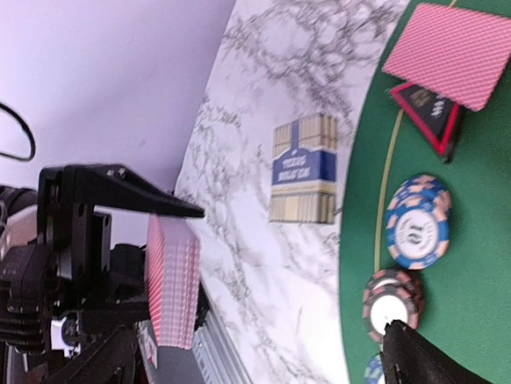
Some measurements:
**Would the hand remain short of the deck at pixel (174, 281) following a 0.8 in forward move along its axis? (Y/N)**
Y.

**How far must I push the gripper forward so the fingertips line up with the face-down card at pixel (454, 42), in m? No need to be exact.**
0.11 m.

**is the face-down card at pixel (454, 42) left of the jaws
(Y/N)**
N.

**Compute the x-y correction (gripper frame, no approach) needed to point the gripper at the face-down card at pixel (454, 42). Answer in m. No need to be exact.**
0.12 m to the right; 0.11 m up.

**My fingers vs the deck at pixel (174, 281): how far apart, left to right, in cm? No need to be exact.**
4 cm to the left.

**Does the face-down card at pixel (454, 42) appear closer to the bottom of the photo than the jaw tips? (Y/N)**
N.

